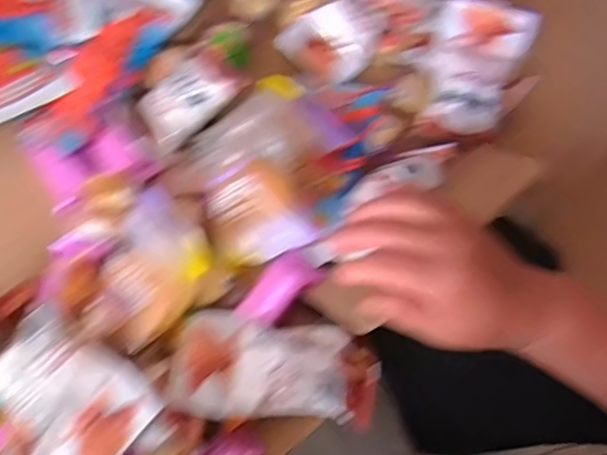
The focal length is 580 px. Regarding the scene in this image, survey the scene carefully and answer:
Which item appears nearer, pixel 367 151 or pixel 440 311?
pixel 440 311

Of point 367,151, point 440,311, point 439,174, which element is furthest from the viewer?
point 367,151

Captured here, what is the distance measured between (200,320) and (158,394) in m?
0.066

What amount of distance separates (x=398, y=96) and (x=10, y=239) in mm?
382

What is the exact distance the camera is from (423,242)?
374 millimetres

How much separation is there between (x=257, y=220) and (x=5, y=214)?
238 mm

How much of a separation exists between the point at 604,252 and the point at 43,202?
1.347 metres

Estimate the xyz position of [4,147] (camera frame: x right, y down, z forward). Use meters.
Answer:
(-0.268, -0.072, 0.530)

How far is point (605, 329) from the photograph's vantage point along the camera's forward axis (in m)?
0.392

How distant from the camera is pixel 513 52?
1.728ft

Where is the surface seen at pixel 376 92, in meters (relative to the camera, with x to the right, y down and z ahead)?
(0.073, -0.135, 0.582)

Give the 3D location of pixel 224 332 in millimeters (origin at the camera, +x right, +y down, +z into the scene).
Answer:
(-60, 79, 442)

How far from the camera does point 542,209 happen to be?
1420 millimetres

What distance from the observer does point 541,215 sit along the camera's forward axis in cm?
142.2

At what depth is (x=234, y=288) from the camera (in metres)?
0.475

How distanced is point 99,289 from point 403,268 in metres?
0.231

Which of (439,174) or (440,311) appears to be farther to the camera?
(439,174)

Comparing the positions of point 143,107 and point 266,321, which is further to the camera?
point 143,107

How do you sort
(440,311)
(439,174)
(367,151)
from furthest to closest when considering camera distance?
(367,151)
(439,174)
(440,311)

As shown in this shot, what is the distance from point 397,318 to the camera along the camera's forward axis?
0.390 meters

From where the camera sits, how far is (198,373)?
42.3cm

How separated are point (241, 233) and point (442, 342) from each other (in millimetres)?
175

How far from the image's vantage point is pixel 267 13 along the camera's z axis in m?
0.608
